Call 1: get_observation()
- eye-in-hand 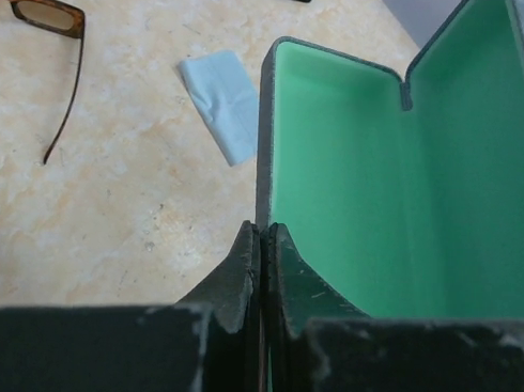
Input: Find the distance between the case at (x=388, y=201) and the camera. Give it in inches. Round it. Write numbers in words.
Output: seven inches
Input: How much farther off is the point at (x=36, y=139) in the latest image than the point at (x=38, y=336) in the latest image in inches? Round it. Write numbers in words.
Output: fourteen inches
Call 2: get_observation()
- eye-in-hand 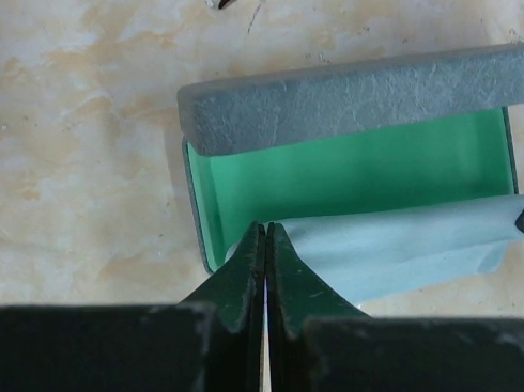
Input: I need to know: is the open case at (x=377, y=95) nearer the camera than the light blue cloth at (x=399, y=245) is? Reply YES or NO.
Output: YES
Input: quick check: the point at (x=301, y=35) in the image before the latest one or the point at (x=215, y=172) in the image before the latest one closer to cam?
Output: the point at (x=215, y=172) in the image before the latest one
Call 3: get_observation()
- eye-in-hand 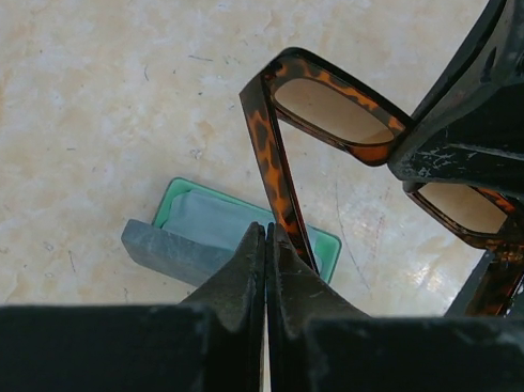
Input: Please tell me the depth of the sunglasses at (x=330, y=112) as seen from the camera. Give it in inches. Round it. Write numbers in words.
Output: six inches
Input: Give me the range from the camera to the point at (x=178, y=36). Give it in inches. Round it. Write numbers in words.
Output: seventeen inches
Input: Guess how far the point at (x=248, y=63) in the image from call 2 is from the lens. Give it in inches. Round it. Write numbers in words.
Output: eight inches
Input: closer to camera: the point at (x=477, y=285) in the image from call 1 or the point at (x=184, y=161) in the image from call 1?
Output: the point at (x=477, y=285) in the image from call 1
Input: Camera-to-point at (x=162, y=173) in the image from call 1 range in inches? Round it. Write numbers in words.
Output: eighteen inches
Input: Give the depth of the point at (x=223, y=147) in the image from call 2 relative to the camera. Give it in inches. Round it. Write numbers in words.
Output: four inches
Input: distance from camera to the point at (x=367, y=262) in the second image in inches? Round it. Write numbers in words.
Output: seven inches
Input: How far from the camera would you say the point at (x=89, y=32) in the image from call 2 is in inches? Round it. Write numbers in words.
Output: seven inches
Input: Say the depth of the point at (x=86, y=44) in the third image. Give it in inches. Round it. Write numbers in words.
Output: sixteen inches
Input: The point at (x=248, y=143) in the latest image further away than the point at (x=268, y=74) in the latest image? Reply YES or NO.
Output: YES
